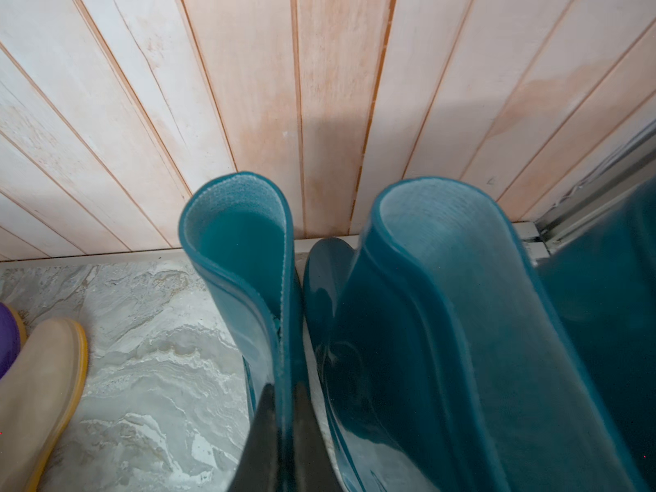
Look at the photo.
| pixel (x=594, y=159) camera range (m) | 0.32 |
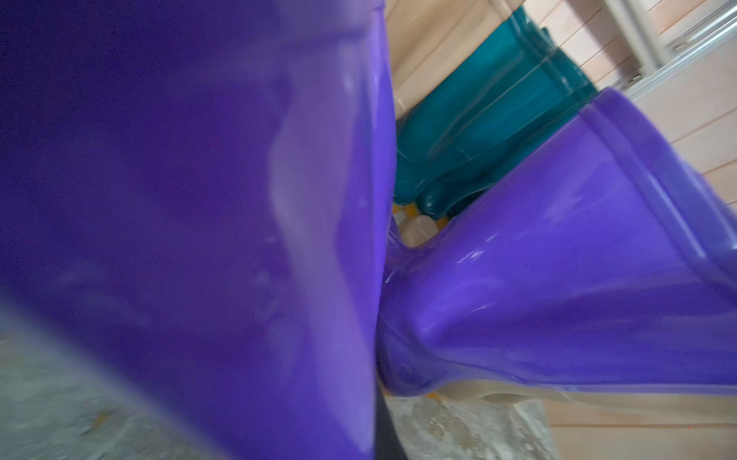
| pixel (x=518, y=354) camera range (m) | 0.18 |
